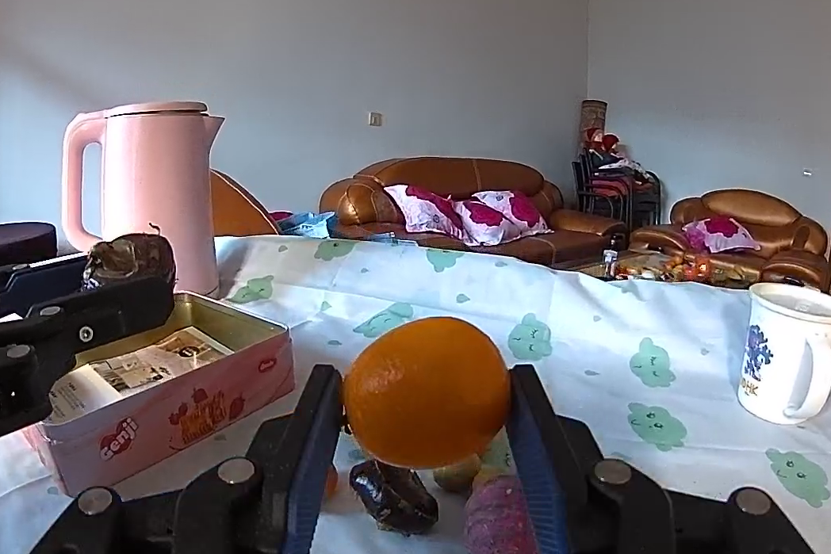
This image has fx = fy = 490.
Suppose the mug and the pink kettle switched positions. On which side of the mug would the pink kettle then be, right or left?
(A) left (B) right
(B)
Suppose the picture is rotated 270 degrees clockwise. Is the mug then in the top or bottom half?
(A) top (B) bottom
(A)
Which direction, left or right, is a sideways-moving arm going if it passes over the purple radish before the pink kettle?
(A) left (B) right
(A)
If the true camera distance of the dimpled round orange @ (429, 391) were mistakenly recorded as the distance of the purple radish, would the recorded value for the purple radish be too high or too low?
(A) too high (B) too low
(B)
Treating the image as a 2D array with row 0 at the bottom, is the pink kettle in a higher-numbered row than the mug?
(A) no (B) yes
(B)
